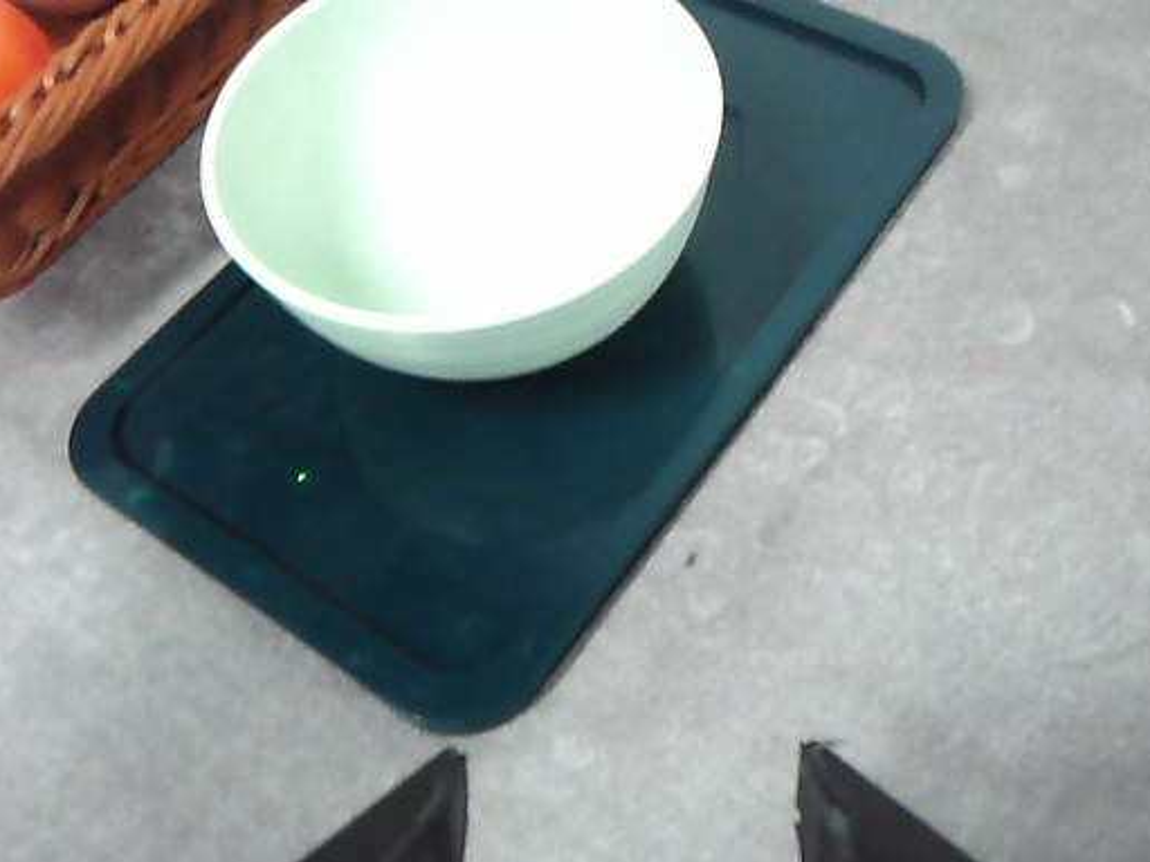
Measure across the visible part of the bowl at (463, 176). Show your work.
True size ≈ 12.7 cm
Opposite edges: (201, 190), (706, 190)
Size in the image = 706 - 201 = 505 px
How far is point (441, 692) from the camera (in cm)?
25.0
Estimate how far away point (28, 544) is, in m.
0.287
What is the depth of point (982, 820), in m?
0.236
